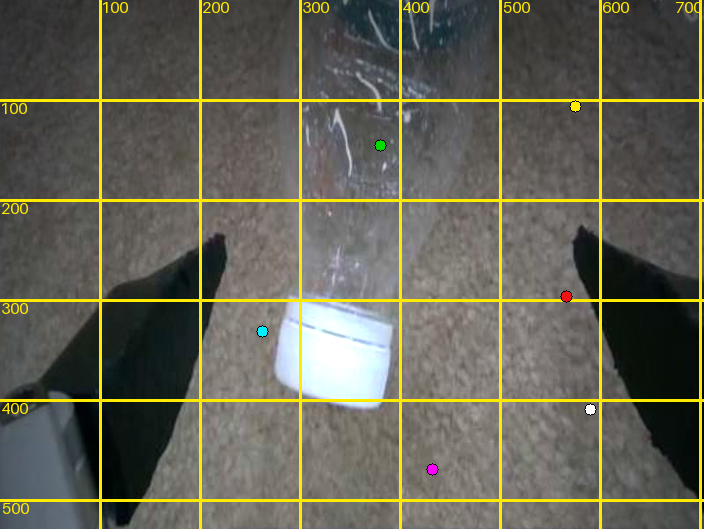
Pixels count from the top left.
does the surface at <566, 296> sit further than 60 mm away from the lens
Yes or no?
Yes
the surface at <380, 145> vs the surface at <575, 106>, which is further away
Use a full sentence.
Of the surface at <380, 145> and the surface at <575, 106>, the one farther from the camera is the surface at <575, 106>.
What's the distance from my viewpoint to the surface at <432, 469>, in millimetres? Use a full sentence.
Relative to the camera, the surface at <432, 469> sits at a depth of 143 mm.
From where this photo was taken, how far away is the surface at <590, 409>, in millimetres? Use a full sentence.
Looking through the camera, the surface at <590, 409> is about 137 mm away.
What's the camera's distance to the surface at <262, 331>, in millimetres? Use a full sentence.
The surface at <262, 331> has a depth from the camera of 158 mm.
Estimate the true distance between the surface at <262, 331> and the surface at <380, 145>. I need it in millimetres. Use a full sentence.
Going straight from the surface at <262, 331> to the surface at <380, 145> covers 73 mm.
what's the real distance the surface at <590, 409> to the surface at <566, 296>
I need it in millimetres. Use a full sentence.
The distance from the surface at <590, 409> to the surface at <566, 296> is 28 mm.
